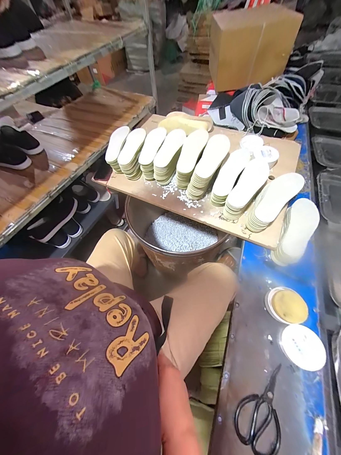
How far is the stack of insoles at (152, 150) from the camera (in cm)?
74.5
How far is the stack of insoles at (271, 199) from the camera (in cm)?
57.7
